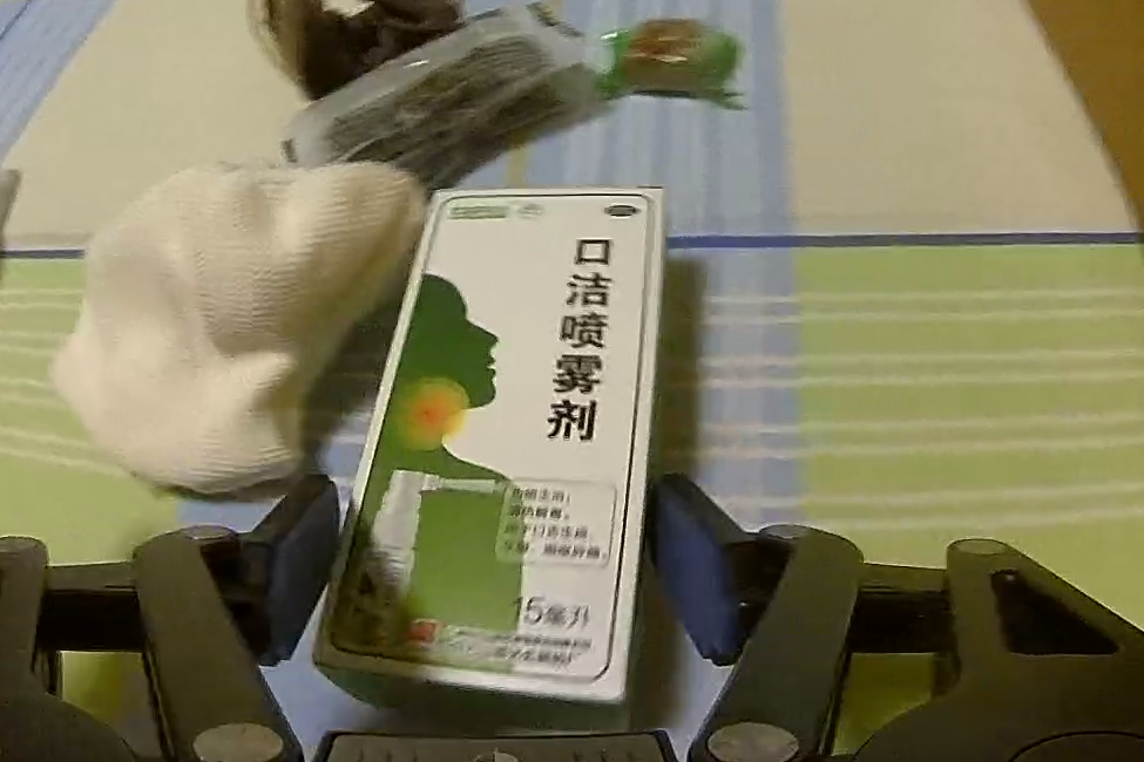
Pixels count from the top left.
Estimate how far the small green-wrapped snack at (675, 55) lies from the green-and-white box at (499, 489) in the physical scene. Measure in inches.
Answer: 6.0
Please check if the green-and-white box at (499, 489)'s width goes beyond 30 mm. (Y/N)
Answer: Y
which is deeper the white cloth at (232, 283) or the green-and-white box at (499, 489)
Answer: white cloth
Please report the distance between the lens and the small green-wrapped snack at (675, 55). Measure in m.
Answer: 0.242
